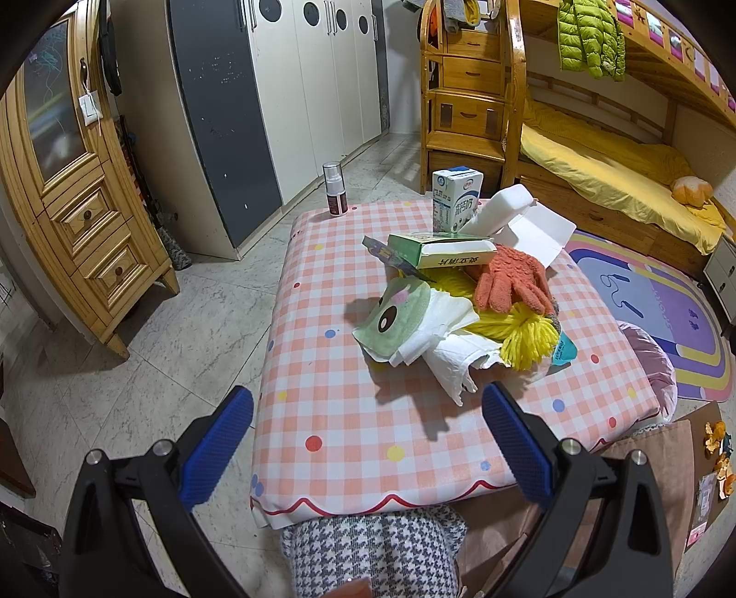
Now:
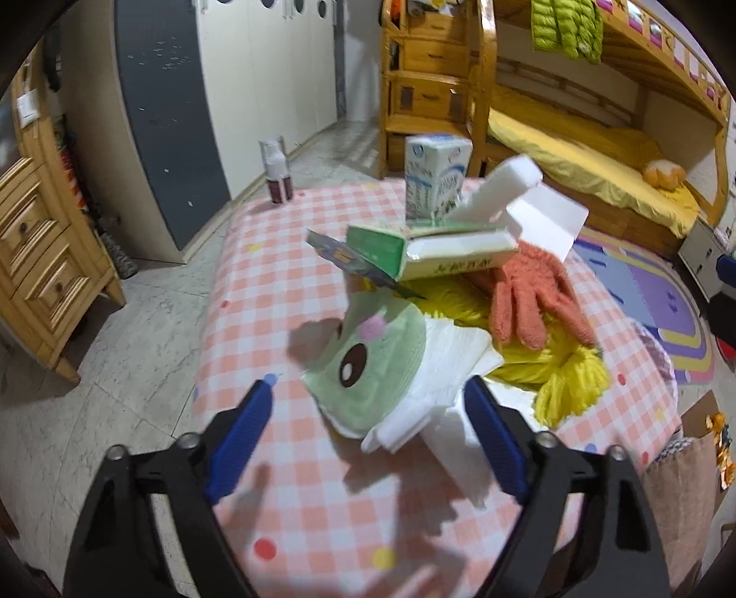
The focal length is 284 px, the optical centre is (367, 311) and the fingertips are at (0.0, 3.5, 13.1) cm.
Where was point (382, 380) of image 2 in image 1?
[404, 325]
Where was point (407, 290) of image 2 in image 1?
[425, 276]
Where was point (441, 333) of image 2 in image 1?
[440, 299]
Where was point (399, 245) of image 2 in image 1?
[419, 247]
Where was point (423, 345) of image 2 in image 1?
[428, 303]
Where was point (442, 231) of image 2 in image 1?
[448, 242]
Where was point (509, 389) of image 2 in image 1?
[485, 339]
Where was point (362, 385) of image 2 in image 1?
[392, 329]
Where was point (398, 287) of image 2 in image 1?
[419, 274]
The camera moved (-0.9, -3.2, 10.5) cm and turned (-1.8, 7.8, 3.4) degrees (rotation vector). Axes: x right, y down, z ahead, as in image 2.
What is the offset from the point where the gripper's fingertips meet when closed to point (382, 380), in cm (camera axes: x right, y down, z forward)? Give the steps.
In image 1: (404, 325)
Lens distortion: small
Corrected for the turn = (404, 325) rotated by (1.8, -7.8, -3.4) degrees = (366, 315)
Disparity in y = 315 - 380 = -65 px
Pixels from centre = 315 - 311 = 4 px
Depth = (focal length × move down - pixels from centre × move ahead) / disparity = (284 × (-3.2) - 4 × 10.5) / (-65) = (-908.8 - 42) / (-65) = -950.8 / (-65) = 14.6 cm
Right of the camera = (x - centre x) × depth / focal length = (382 - 367) × 14.6 / 284 = 0.8 cm
Down from the camera = (y - centre y) × depth / focal length = (380 - 311) × 14.6 / 284 = 3.5 cm
Offset = (right, down, depth) - fingertips = (0.8, 3.5, 14.6) - (0.0, 3.5, 13.1) = (0.8, 0.0, 1.5) cm
Is that point where the fingertips would close? maybe
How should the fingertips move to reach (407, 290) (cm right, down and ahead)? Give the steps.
In image 1: (425, 276)
Lens distortion: small
Corrected for the turn = (425, 276) rotated by (1.8, -7.8, -3.4) degrees = (383, 265)
Disparity in y = 265 - 290 = -25 px
Pixels from centre = 265 - 311 = -46 px
Depth = (focal length × move down - pixels from centre × move ahead) / disparity = (284 × (-3.2) - (-46) × 10.5) / (-25) = (-908.8 - (-483)) / (-25) = -425.8 / (-25) = 17.0 cm
Right of the camera = (x - centre x) × depth / focal length = (407 - 367) × 17.0 / 284 = 2.4 cm
Down from the camera = (y - centre y) × depth / focal length = (290 - 311) × 17.0 / 284 = -1.3 cm
Offset = (right, down, depth) - fingertips = (2.4, -1.3, 17.0) - (0.0, 3.5, 13.1) = (2.4, -4.8, 3.9) cm
Is that point where the fingertips would close? no
